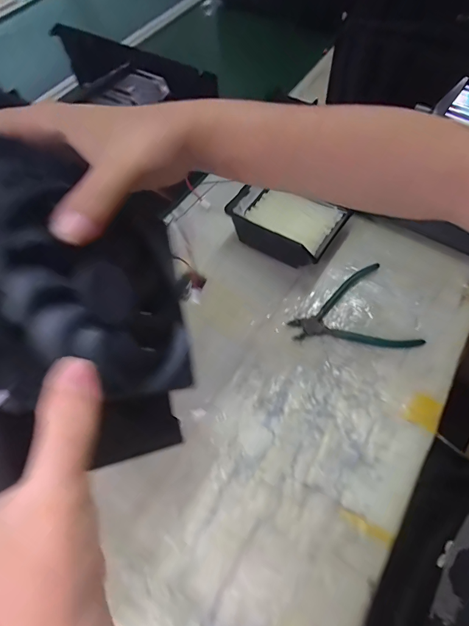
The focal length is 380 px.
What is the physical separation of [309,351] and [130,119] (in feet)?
0.999

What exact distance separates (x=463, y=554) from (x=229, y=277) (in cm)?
36.5

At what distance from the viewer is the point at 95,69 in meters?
0.684

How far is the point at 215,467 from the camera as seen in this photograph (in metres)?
0.381

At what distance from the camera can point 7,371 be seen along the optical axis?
0.524 feet

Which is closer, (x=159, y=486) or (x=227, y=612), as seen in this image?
(x=227, y=612)

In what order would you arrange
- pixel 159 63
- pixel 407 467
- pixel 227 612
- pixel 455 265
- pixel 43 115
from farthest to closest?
pixel 159 63
pixel 455 265
pixel 407 467
pixel 227 612
pixel 43 115

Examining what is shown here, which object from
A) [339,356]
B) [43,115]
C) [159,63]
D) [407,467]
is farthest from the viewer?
[159,63]

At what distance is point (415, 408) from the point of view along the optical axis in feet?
1.322

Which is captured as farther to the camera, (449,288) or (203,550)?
(449,288)

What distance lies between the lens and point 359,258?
19.45 inches

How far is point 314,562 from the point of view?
0.337 metres

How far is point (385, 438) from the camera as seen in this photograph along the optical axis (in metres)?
0.386

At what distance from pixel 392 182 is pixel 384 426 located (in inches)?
9.40

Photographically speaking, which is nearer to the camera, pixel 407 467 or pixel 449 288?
pixel 407 467

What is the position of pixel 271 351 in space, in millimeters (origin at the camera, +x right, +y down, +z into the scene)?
(44, 46, 457)

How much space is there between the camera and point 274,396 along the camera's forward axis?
417 millimetres

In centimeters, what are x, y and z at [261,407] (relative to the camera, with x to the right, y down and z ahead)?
(2.9, 10.1, 41.0)

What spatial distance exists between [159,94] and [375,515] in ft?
2.034

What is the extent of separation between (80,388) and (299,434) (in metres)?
0.275

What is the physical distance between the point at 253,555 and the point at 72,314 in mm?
279

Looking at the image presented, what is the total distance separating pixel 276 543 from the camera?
0.346m

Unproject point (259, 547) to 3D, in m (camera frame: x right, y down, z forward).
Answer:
(0.022, 0.212, 0.345)
